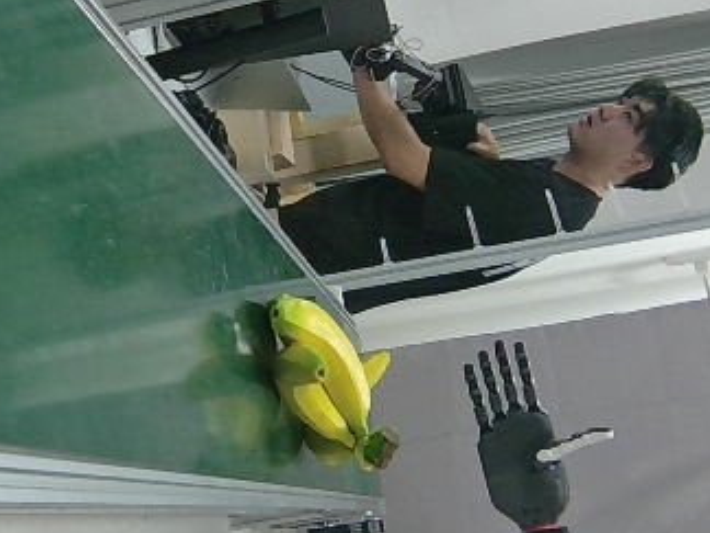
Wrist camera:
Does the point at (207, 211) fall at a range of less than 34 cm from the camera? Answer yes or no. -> no
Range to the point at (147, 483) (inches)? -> approx. 21 in
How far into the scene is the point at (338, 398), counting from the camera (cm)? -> approx. 103 cm
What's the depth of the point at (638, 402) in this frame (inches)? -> approx. 71 in
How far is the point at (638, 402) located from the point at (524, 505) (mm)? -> approx. 472 mm
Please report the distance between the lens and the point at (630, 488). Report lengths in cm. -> approx. 178 cm
